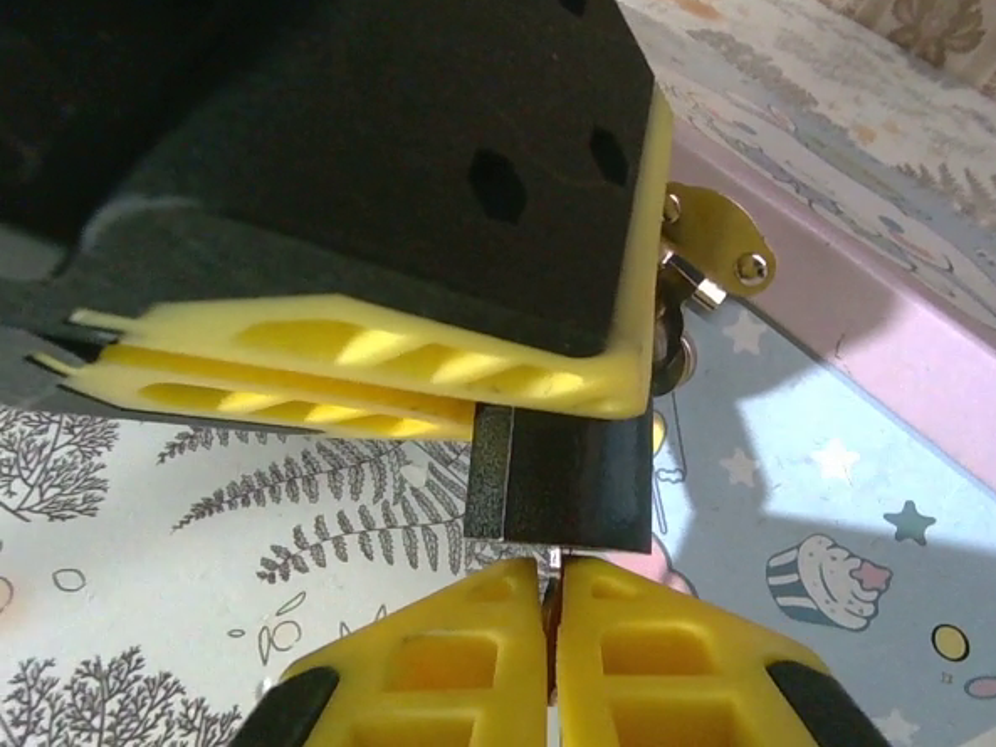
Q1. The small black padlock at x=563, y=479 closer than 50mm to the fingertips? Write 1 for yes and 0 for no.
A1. 1

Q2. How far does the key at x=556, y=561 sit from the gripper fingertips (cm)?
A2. 1

